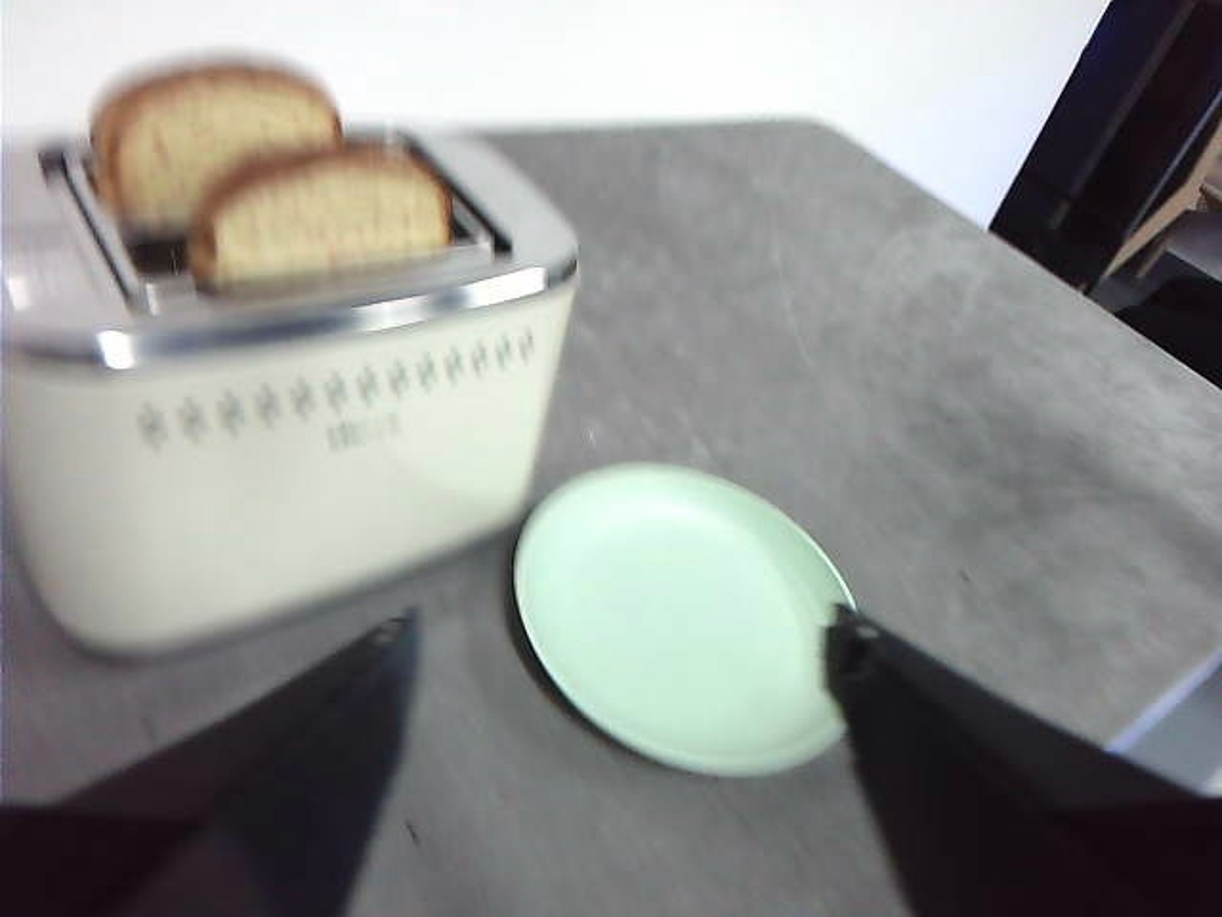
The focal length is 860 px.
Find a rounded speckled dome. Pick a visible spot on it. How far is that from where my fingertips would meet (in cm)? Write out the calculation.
Where the fingertips would meet: pixel (624, 634), depth ≈ 13.3 cm
Rounded speckled dome: pixel (212, 125), depth ≈ 35.9 cm
Forward = object depth - fingertip depth = 35.9 - 13.3 = 22.6 cm
Right of the fingertips ≈ -16.9 cm
Down from the fingertips ≈ -16.5 cm
Straight-line distance = sqrt(forward^2 + right^2 + down^2) = sqrt(22.6^2 + (-16.9)^2 + (-16.5)^2) = 32.7 cm
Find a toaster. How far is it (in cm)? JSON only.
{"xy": [289, 440], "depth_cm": 35.8}
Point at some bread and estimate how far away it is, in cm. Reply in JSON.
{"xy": [327, 213], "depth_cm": 33.6}
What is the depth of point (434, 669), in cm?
44.0
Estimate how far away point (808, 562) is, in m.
0.544
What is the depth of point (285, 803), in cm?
8.9
